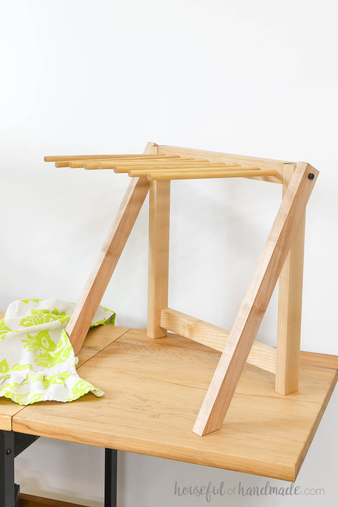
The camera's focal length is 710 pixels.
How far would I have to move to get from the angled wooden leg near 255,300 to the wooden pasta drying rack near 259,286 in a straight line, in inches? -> 0.8 in
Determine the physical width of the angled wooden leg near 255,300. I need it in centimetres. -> 3.3 cm
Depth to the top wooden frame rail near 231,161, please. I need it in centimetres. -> 110.8 cm
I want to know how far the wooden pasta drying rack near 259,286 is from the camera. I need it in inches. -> 39.5 in
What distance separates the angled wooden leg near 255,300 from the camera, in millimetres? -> 999 mm
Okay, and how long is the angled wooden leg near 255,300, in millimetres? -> 408 mm
